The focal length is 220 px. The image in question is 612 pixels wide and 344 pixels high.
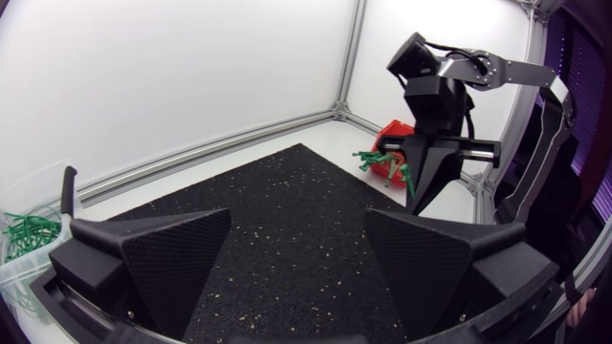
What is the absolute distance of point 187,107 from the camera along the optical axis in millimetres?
485

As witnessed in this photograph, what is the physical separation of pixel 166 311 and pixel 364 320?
12.47 inches

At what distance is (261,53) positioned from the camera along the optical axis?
22.28 inches

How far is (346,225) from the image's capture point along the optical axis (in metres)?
0.42

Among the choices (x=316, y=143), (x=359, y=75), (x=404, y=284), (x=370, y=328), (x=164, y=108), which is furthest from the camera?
(x=359, y=75)

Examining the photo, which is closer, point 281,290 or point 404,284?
point 404,284

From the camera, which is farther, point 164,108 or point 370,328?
point 164,108

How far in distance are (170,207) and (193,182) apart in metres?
0.10

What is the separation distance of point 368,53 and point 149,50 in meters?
0.79

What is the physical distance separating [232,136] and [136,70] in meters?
0.34

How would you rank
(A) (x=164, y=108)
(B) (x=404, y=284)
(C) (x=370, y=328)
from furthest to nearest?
(A) (x=164, y=108)
(C) (x=370, y=328)
(B) (x=404, y=284)

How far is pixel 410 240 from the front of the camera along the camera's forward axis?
64 mm

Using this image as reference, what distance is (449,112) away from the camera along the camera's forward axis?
0.18 meters

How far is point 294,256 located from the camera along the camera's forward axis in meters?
0.34

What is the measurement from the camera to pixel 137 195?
1.286 ft

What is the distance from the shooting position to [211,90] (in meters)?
0.52

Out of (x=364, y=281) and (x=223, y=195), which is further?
(x=223, y=195)

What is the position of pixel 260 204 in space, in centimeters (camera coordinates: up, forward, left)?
(-10.0, 43.5, 7.5)

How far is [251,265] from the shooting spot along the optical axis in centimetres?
31.2

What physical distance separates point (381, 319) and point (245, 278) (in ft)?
0.73

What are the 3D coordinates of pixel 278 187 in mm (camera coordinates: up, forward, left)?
(-73, 487, 41)

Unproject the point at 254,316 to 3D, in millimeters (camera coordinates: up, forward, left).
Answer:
(-224, 237, 59)

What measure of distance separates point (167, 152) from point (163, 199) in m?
0.16
